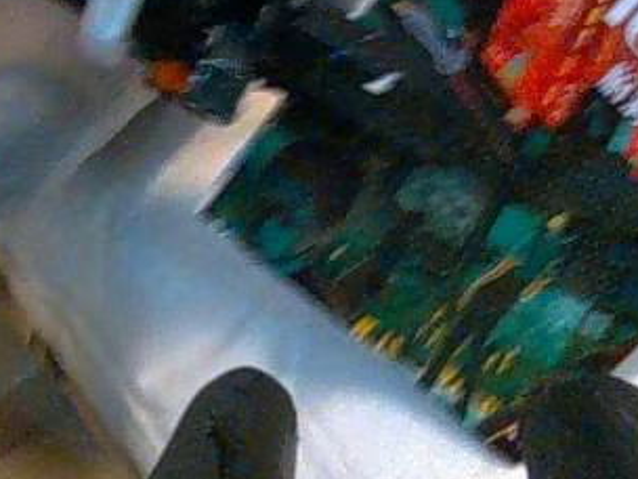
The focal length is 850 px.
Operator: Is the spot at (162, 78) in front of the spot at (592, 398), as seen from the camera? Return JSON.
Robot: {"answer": false}
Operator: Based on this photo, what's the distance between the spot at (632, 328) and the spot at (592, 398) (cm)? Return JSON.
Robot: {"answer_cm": 20.0}
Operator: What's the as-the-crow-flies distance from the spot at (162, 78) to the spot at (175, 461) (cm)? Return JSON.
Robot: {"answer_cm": 18.8}
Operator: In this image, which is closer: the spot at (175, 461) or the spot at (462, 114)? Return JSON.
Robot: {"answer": "spot at (175, 461)"}
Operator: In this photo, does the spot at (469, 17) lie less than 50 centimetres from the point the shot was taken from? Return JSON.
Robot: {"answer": true}
